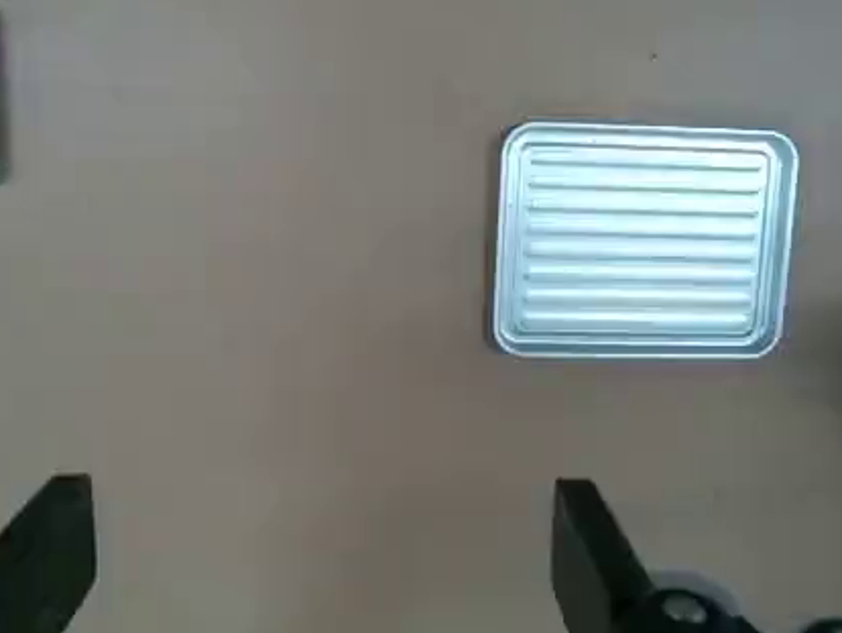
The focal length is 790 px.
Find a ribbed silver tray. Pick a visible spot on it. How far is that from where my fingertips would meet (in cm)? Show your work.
Where the fingertips would meet: at (329, 491), depth ≈ 15.6 cm
Ribbed silver tray: at (645, 235), depth ≈ 67.8 cm
Forward = object depth - fingertip depth = 67.8 - 15.6 = 52.2 cm
Right of the fingertips ≈ 24.4 cm
Down from the fingertips ≈ -5.1 cm
Total distance = √(forward² + right² + down²) = √(52.2² + 24.4² + (-5.1)²) = 57.8 cm
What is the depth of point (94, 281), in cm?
65.4
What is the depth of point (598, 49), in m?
0.658
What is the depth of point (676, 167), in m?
0.672
